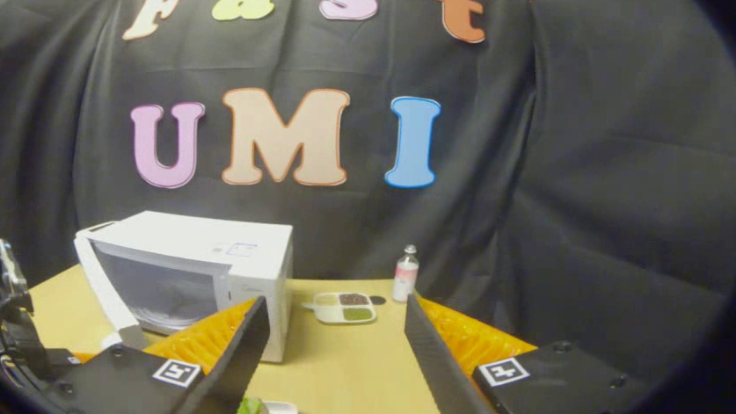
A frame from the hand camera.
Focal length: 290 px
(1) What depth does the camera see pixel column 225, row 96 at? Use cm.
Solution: 68.8 cm
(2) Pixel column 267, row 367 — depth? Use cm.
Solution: 46.4 cm
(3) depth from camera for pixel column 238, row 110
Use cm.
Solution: 70.9 cm
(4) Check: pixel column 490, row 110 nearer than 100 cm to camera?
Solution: yes
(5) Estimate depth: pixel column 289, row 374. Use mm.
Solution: 456 mm
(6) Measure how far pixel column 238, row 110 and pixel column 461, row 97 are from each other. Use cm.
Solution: 69.7 cm
